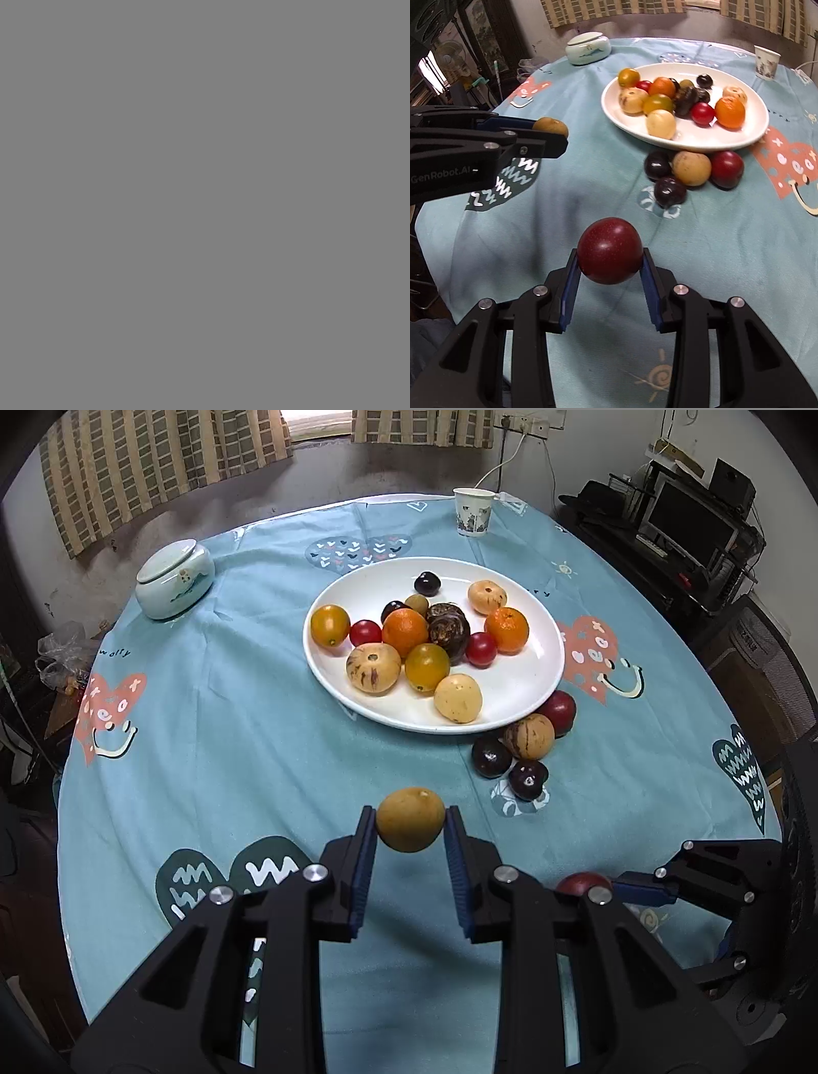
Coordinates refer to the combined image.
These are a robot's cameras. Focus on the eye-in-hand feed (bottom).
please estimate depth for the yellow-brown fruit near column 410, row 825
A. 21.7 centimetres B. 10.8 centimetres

B

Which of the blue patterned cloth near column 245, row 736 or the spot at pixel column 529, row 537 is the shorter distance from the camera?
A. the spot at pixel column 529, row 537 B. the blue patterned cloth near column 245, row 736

B

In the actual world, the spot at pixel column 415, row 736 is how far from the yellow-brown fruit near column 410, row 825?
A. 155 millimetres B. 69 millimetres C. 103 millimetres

A

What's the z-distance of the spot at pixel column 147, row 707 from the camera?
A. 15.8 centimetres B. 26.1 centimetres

B

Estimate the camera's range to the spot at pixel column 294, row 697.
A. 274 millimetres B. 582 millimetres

A

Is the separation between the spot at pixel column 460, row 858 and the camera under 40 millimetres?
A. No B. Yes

A

